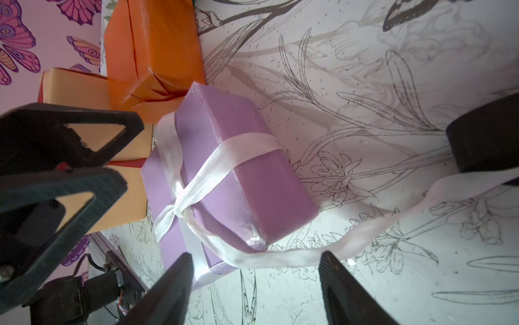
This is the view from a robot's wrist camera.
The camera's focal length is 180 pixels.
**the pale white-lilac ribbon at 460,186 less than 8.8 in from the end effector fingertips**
yep

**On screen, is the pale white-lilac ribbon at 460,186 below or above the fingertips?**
above

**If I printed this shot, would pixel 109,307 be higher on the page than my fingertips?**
nope

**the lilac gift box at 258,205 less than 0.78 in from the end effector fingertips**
nope

